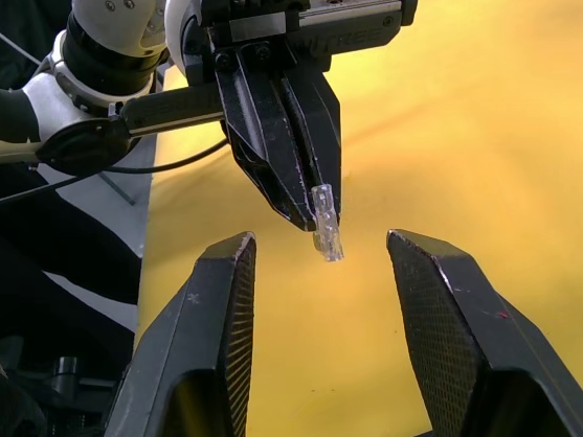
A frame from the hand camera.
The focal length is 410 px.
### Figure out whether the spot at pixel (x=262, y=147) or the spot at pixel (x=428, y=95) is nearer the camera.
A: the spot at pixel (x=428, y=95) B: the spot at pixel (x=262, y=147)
B

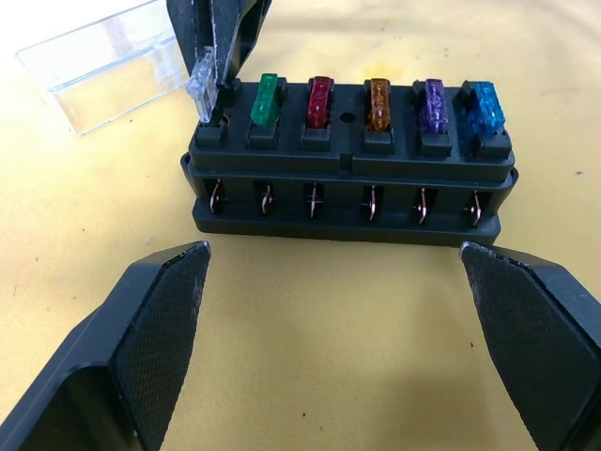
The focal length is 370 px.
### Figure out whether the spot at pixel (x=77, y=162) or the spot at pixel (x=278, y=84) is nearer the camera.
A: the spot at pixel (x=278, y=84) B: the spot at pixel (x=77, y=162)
A

